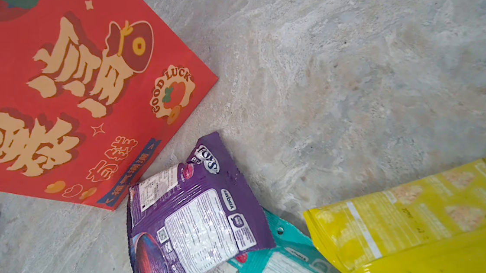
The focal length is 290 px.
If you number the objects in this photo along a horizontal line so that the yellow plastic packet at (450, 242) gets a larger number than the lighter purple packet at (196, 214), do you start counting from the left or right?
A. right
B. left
B
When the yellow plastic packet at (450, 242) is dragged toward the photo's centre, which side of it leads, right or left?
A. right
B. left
B
